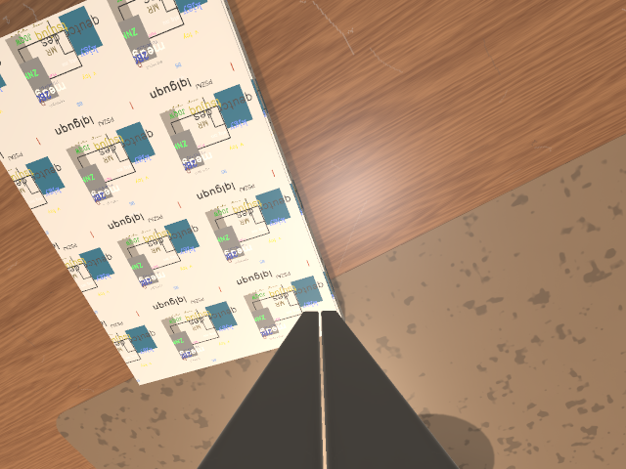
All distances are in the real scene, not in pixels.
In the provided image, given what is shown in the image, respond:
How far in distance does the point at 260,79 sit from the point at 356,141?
0.194 feet

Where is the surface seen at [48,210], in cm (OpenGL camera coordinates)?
(-14.8, 1.3, -23.3)

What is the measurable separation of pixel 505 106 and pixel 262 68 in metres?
0.126

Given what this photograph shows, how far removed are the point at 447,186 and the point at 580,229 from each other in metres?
0.082

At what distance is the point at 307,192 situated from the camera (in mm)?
236

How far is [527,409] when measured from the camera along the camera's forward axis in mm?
289

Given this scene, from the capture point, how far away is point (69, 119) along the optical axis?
0.703 ft

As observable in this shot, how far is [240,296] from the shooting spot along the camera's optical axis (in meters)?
0.250

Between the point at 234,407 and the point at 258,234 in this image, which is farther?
the point at 234,407

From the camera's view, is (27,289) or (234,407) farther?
(234,407)

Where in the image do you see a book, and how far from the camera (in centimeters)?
[160,180], 22.5 centimeters

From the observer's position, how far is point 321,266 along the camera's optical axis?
0.242 meters

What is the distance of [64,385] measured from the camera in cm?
29.4

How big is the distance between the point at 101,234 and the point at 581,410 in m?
0.333

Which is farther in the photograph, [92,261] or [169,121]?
[92,261]

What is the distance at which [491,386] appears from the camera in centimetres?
28.2

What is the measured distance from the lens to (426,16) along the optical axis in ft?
0.662

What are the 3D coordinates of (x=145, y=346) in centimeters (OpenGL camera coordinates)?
(-10.7, -7.1, -26.6)
